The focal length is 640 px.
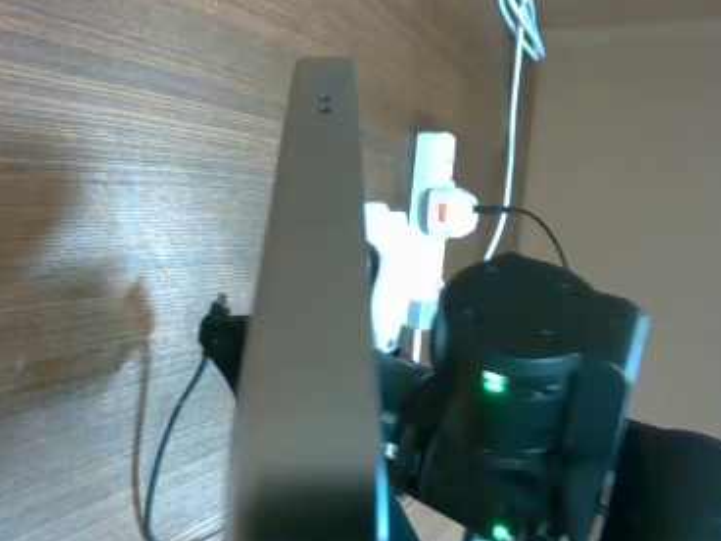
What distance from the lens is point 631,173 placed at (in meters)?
0.950

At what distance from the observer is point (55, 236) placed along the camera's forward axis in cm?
30.9

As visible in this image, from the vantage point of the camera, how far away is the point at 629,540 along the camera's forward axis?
24.0 cm

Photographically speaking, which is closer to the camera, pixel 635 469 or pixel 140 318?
pixel 635 469

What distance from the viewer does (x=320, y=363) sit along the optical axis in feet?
0.224

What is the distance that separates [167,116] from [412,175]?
33.5cm

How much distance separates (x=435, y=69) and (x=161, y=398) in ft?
1.509

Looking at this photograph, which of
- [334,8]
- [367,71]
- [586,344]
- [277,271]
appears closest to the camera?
[277,271]

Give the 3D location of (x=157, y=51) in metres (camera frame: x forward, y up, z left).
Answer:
(0.352, 0.123, 0.114)

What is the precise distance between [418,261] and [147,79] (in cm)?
36.9

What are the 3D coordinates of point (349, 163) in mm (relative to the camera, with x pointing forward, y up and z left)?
(102, 17, 2)

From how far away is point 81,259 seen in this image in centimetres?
32.3

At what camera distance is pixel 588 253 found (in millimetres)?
986

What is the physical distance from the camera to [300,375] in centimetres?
6.7

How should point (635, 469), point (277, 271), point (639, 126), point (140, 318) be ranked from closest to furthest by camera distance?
point (277, 271), point (635, 469), point (140, 318), point (639, 126)

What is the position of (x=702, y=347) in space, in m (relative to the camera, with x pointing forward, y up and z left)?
(0.919, -0.110, -0.483)

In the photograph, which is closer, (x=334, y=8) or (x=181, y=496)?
(x=181, y=496)

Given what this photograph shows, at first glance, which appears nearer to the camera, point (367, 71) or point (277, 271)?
point (277, 271)

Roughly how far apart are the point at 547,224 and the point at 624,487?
79.5 centimetres

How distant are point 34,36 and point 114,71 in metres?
0.047

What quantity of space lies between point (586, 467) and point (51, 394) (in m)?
0.255

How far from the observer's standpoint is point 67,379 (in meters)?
0.324

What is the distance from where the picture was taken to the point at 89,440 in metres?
0.341
